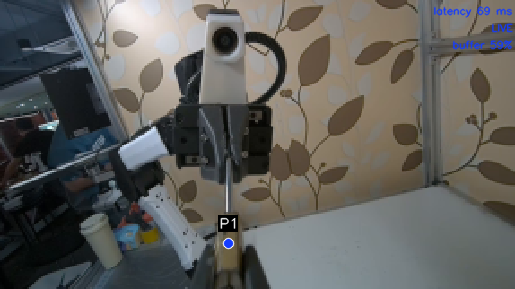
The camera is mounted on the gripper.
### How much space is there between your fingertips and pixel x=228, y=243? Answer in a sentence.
Pixel x=228, y=243 is 0.4 inches away.

